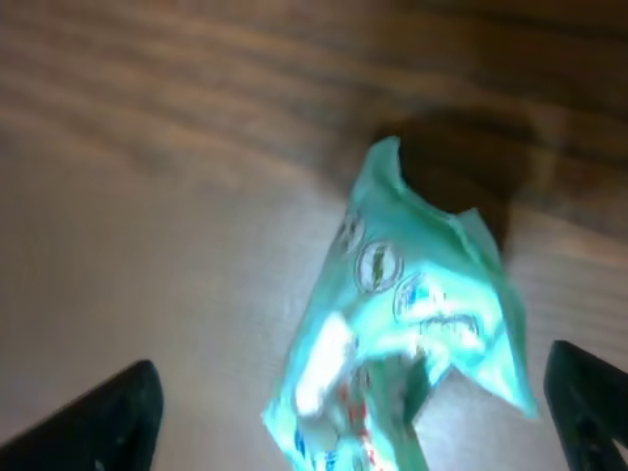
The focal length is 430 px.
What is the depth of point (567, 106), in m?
0.115
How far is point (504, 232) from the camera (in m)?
0.130
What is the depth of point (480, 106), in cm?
12.1
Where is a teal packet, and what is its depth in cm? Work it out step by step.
Pixel: (411, 314)
Opposite edges: (313, 291), (526, 376)
Size in the image = √((526 - 313)² + (376 - 291)²) = 229 px
True size ≈ 5.5 cm
Distance from the camera = focal length × true size / size in the image = 430 × 5.5 / 229 = 10.3 cm
